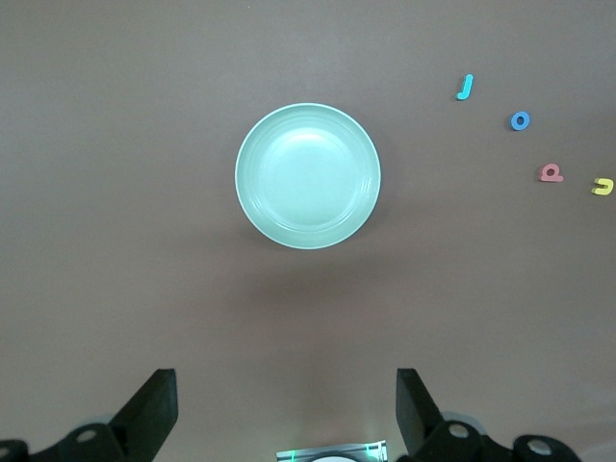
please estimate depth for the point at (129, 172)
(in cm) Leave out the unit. 52.3
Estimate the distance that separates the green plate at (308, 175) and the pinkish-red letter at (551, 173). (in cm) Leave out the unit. 34.8
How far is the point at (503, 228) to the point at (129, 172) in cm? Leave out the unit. 54.9
